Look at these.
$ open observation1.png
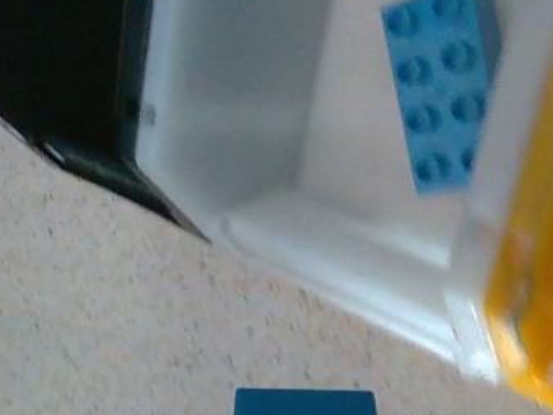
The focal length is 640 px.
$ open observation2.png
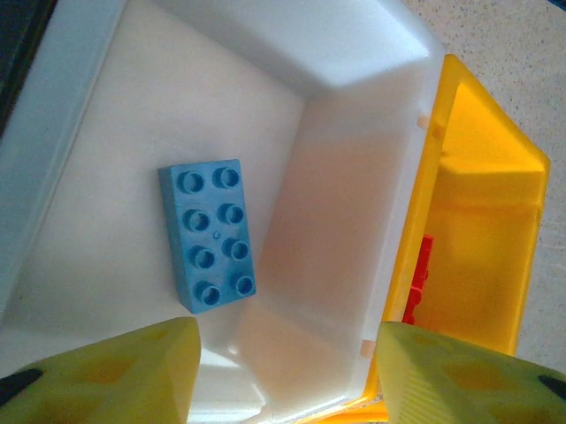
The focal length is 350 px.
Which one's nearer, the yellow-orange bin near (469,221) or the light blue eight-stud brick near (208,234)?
the light blue eight-stud brick
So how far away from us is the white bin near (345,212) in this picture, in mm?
145 millimetres
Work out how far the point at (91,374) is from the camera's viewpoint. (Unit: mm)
66 millimetres
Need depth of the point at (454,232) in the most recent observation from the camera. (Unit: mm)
230 millimetres
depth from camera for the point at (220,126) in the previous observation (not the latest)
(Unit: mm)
217 millimetres
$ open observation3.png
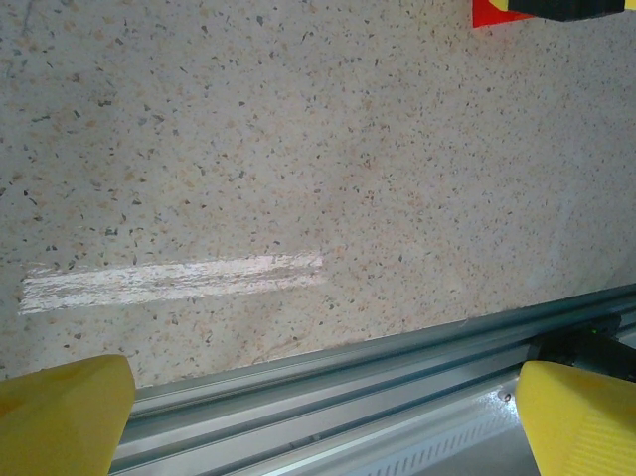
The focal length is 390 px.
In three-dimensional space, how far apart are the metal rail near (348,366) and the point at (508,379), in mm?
233 millimetres
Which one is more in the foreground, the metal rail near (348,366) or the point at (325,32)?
the point at (325,32)
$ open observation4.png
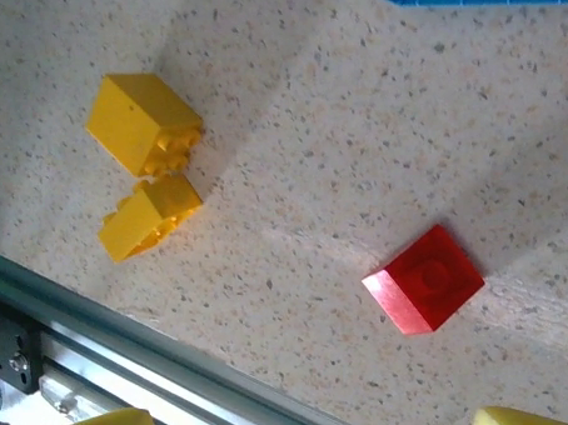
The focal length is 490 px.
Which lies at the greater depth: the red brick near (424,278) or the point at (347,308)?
the point at (347,308)
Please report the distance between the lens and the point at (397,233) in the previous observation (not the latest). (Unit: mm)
271 millimetres
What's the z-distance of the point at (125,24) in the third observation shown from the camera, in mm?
158 millimetres
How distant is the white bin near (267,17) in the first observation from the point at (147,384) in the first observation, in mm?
222 millimetres
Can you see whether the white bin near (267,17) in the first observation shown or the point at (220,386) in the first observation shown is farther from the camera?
the point at (220,386) in the first observation shown
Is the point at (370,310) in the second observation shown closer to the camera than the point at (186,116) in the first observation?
yes
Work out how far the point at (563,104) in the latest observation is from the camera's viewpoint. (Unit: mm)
172 millimetres
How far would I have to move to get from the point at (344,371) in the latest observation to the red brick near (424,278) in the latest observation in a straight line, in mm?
82 millimetres
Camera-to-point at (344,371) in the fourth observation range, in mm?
246 millimetres
